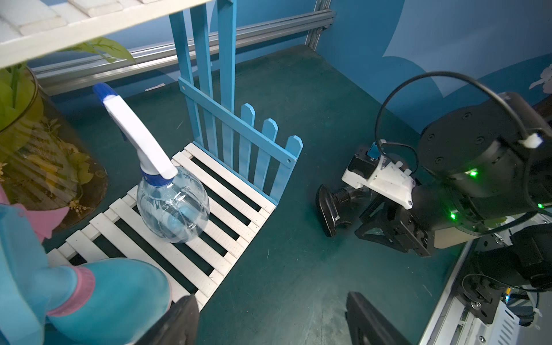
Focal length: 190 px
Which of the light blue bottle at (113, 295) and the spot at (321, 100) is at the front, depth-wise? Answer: The light blue bottle at (113, 295).
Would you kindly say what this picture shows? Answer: It shows a robot workspace with a robotic arm on the right and garden-style items, including a spray bottle and a small fence, on the left.
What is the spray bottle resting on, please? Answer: The spray bottle is on a white slatted surface.
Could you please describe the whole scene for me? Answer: A white slatted surface with a small blue picket fence along its edge stands over a dark green surface, holding a clear spray bottle and a light blue container. To the right, a dark robotic arm with glowing green lights and a black cable reaches into view. A blue wall and a metal rail are in the background.
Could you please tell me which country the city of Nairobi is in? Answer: Kenya
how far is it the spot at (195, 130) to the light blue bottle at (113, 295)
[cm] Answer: 24.8 centimetres.
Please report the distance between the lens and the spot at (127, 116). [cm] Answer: 14.4 centimetres.
